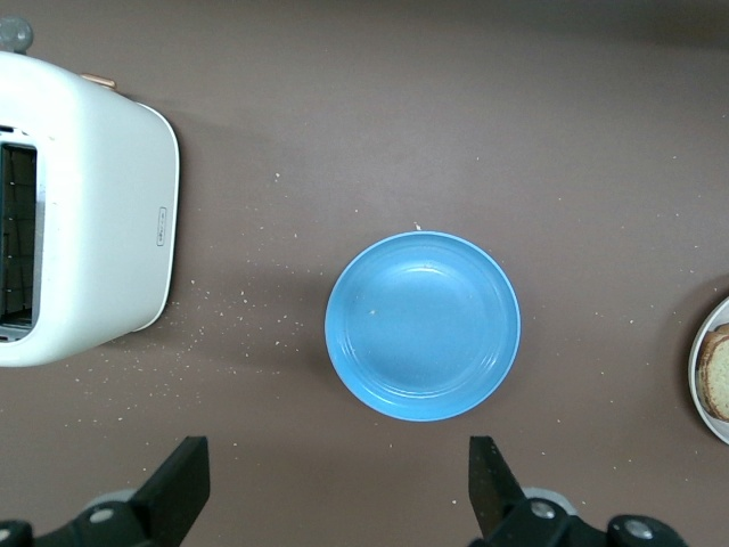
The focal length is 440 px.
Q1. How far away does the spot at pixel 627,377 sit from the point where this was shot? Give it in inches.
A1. Roughly 19.1 inches.

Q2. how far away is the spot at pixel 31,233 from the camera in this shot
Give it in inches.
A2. I'd estimate 13.1 inches.

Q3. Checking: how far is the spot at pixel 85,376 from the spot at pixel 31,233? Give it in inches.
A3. Best guess: 8.6 inches.

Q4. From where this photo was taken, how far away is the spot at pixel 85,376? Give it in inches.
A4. I'd say 19.1 inches.

